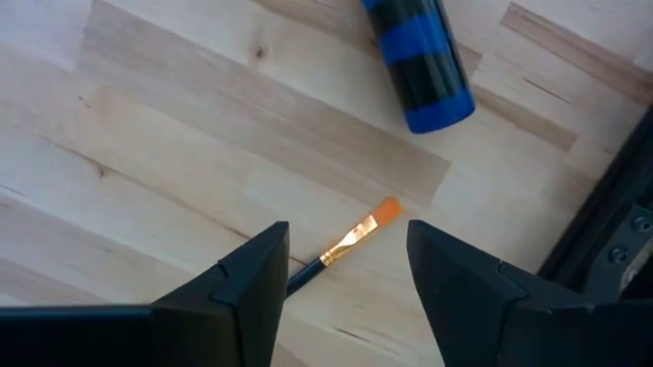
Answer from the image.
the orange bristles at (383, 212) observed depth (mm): 200
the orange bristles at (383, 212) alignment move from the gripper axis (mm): 24 to the right and 33 down
